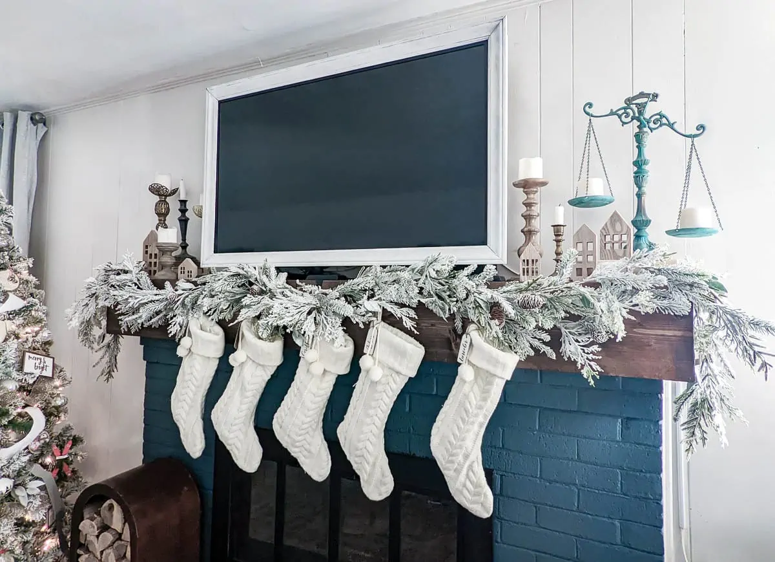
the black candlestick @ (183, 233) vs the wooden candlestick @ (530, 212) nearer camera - The wooden candlestick.
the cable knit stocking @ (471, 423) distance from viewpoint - 4.4 feet.
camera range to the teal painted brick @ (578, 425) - 4.7 feet.
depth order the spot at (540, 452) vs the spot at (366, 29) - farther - The spot at (366, 29).
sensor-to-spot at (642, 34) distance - 5.0 feet.
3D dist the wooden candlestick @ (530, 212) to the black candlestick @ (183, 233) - 4.2 feet.
